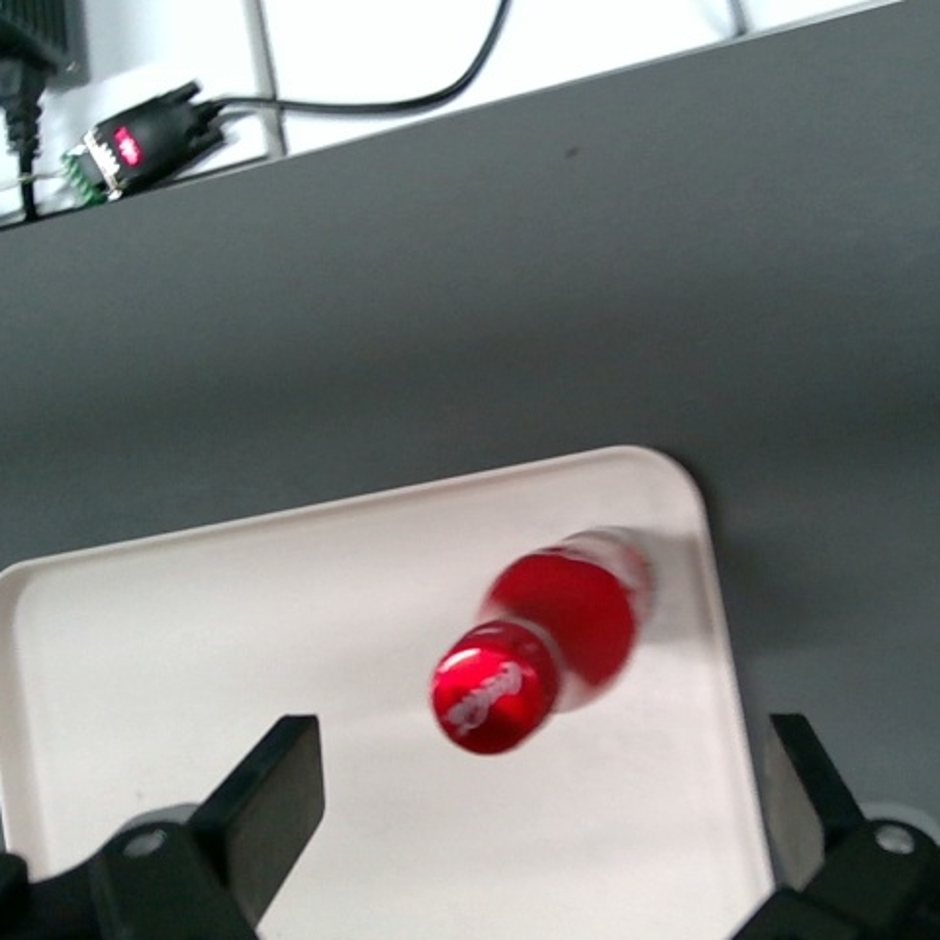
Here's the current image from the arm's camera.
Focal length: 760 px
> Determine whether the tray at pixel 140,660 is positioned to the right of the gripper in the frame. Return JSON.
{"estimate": false}
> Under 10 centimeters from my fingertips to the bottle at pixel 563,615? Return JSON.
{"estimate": true}
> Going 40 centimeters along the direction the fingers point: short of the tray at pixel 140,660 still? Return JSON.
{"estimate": false}
